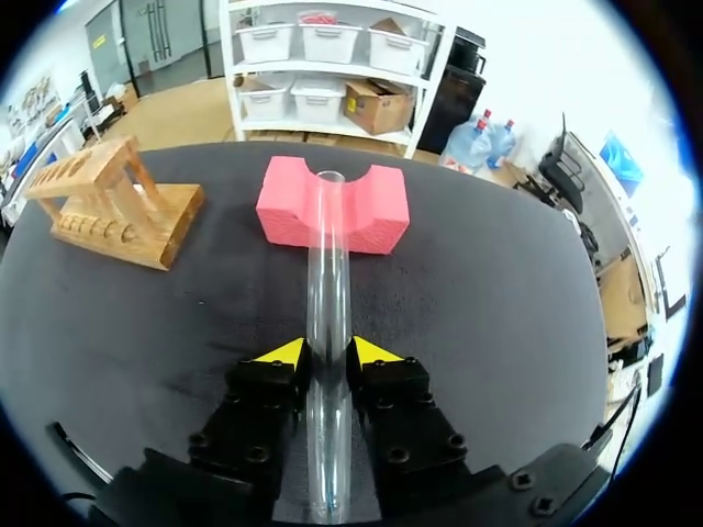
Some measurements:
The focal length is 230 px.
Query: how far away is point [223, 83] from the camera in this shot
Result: Point [223, 83] sits about 201.7 cm away.
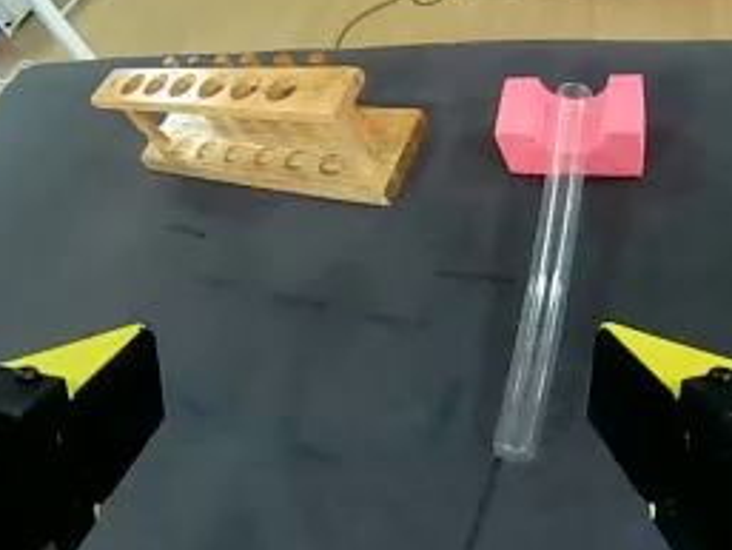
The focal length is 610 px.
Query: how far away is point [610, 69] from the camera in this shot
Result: Point [610, 69] sits about 34.8 cm away.
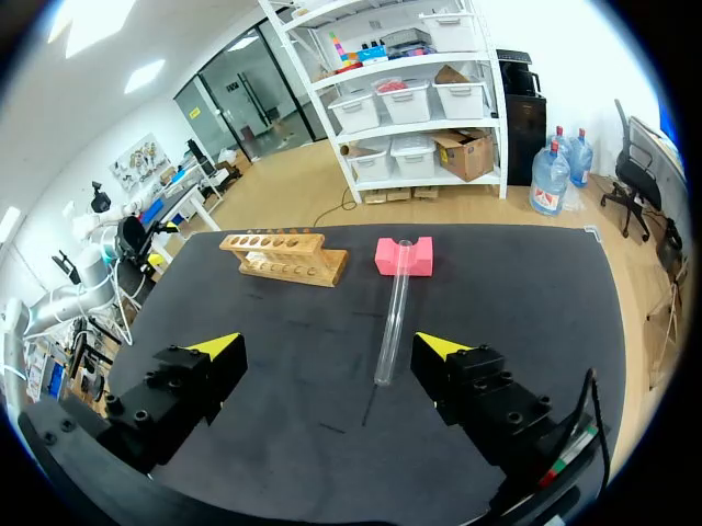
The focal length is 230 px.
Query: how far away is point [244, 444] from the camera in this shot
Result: Point [244, 444] sits about 22.7 cm away.
